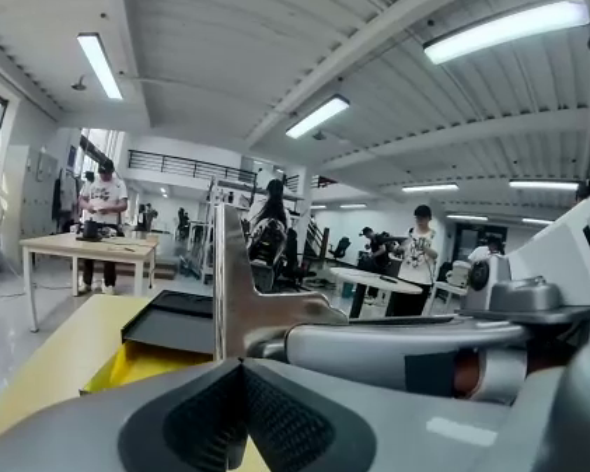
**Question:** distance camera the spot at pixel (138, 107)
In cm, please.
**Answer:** 661 cm

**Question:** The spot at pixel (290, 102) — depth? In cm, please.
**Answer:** 692 cm

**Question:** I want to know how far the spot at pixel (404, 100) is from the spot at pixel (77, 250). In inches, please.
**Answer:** 380 in

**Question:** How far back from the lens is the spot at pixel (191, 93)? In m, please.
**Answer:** 6.61 m

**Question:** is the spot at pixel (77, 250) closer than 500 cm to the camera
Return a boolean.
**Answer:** true

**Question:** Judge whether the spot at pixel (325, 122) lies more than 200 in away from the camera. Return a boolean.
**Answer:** true

